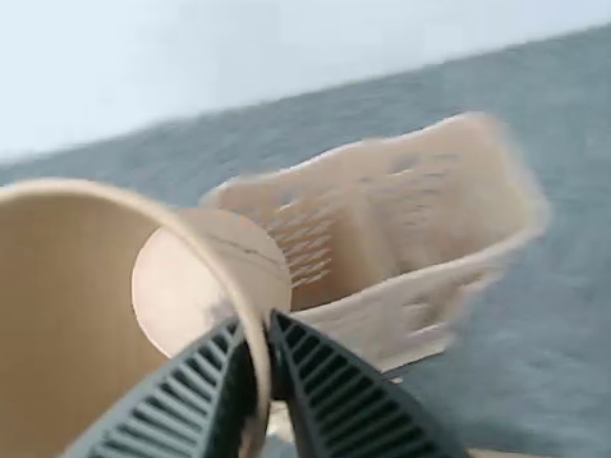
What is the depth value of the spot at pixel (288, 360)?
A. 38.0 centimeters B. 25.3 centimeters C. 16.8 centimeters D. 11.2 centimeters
D

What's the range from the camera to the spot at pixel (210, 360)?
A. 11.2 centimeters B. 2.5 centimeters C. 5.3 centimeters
A

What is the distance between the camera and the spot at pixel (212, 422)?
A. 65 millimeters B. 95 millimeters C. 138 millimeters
B

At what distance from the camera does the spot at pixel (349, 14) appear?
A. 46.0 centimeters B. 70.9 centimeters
A

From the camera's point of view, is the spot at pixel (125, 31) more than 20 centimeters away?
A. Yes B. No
A

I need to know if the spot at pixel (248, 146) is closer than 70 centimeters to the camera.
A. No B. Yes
B

